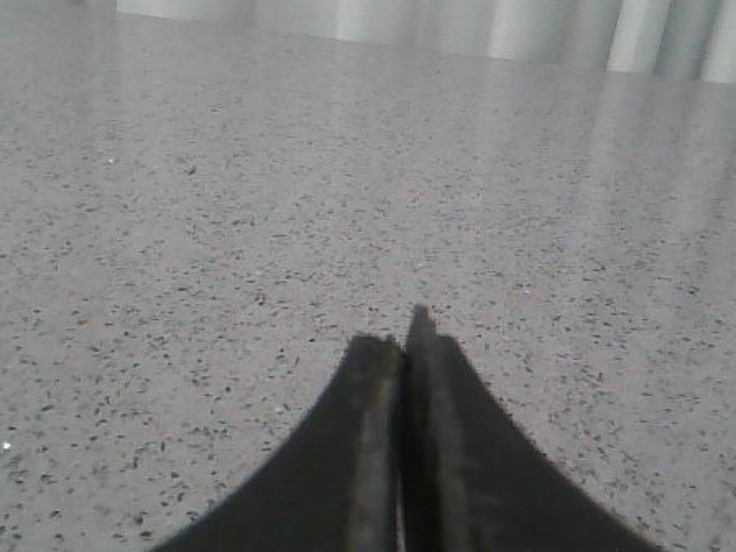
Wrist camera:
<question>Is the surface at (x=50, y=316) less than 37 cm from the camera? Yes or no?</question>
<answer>yes</answer>
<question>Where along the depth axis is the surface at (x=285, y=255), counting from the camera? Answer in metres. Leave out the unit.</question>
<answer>0.321</answer>
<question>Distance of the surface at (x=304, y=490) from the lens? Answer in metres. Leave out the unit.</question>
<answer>0.078</answer>
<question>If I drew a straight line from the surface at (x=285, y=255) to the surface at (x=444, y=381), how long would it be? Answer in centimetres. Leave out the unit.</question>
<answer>22.5</answer>
